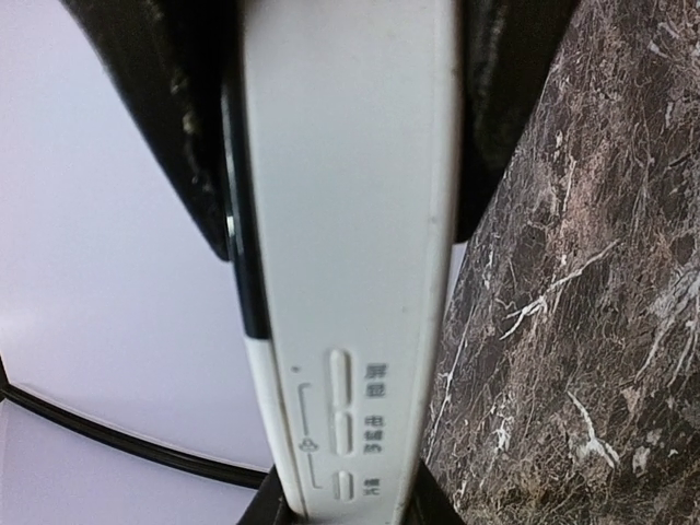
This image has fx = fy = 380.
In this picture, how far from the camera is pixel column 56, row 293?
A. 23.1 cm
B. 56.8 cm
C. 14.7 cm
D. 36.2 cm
B. 56.8 cm
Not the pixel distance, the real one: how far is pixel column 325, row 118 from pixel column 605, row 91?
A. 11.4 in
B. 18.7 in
A. 11.4 in
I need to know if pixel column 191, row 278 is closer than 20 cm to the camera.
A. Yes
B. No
B. No
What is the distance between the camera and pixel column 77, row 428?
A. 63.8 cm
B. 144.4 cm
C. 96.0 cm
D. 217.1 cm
A. 63.8 cm
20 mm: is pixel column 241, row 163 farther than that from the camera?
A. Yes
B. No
A. Yes
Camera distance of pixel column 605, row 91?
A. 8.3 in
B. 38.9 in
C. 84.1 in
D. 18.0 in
A. 8.3 in
